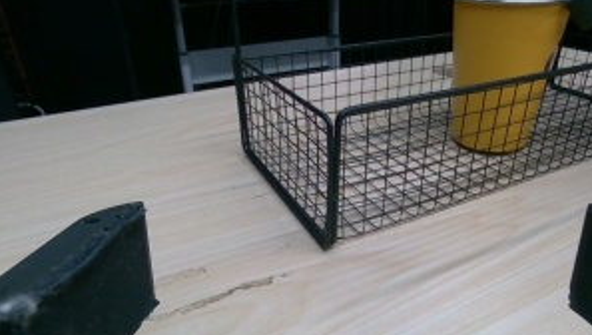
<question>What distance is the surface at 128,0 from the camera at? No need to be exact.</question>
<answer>163 centimeters</answer>
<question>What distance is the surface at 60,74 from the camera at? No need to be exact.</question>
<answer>166 centimeters</answer>
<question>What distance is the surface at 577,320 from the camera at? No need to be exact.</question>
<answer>18 centimeters</answer>
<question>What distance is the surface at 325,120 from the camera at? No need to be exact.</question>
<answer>21 centimeters</answer>
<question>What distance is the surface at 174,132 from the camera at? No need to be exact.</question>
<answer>41 centimeters</answer>
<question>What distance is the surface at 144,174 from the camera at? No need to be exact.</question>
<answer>34 centimeters</answer>
